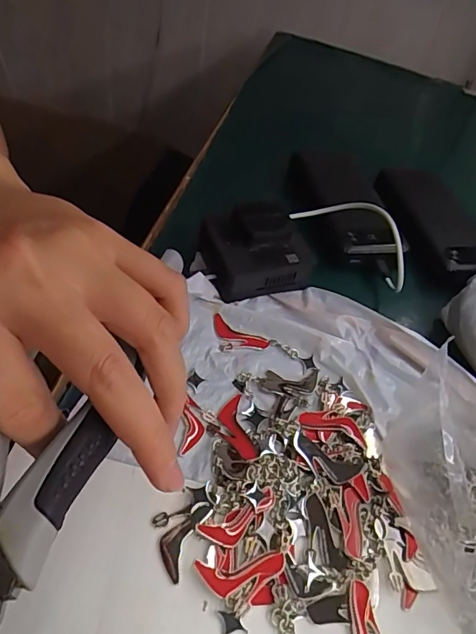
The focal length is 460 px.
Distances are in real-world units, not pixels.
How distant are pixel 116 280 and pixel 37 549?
0.284 feet

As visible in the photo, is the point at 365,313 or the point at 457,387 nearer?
the point at 457,387

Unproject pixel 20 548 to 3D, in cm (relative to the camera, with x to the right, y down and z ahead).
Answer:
(-6.2, 6.6, 13.3)

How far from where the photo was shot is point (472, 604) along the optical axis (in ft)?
0.819

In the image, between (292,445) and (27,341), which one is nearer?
(27,341)

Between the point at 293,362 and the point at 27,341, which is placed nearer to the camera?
the point at 27,341

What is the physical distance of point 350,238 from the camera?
40.5 centimetres

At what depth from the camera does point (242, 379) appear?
31.9 cm

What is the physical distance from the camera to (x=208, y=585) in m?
0.235

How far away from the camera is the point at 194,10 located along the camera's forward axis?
94.8 cm

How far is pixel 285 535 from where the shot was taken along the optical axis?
25.4 cm

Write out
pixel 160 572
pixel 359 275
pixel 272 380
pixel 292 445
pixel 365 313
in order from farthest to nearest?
1. pixel 359 275
2. pixel 365 313
3. pixel 272 380
4. pixel 292 445
5. pixel 160 572

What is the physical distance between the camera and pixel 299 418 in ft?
0.984

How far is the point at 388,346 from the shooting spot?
13.94 inches

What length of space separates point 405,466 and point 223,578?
0.437 ft

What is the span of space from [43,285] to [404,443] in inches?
9.83

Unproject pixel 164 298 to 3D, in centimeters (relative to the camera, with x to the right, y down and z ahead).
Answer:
(-2.8, -0.7, 17.4)

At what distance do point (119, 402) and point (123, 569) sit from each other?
14.2 cm

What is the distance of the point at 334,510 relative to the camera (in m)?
0.269

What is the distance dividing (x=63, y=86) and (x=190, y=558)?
102.0 cm

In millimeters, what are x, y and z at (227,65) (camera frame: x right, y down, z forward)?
(-21, -479, 863)

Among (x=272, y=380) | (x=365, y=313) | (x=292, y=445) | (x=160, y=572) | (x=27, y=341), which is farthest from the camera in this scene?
(x=365, y=313)

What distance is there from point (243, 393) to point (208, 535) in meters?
0.093
